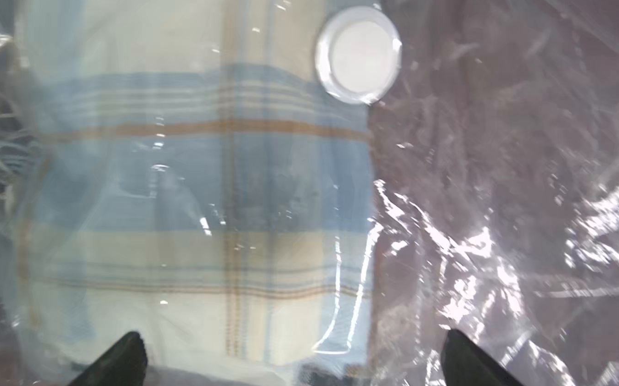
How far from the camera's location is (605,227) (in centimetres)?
25.9

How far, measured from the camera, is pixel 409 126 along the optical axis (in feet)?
0.871

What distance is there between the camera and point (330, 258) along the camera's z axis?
0.615 feet

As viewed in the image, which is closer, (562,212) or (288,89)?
(288,89)

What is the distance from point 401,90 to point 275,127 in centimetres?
14.7

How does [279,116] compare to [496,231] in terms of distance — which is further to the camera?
[496,231]

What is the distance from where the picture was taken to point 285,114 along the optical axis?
0.167 m

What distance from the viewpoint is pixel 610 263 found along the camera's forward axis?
0.260 meters

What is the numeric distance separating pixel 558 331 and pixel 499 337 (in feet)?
0.144

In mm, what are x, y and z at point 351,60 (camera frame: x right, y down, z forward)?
(24, -72, 175)

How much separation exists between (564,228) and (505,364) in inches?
4.41

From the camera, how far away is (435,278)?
0.267 m

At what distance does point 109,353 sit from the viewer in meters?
0.082

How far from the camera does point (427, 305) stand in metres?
0.268

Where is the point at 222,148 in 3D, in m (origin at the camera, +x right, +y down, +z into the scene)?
(-0.048, -0.023, 0.164)

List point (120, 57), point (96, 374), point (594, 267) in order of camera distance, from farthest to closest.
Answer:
1. point (594, 267)
2. point (120, 57)
3. point (96, 374)

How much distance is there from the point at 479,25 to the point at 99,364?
0.319 m

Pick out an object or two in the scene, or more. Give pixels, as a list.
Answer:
- folded blanket (195, 180)
